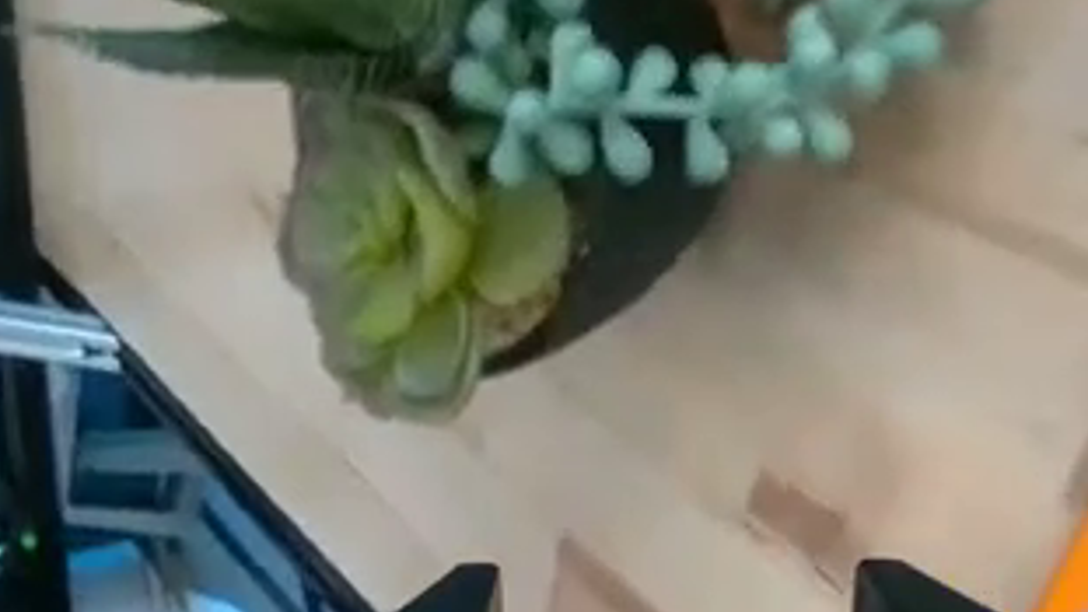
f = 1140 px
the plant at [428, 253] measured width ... 51 mm
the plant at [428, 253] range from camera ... 197 mm
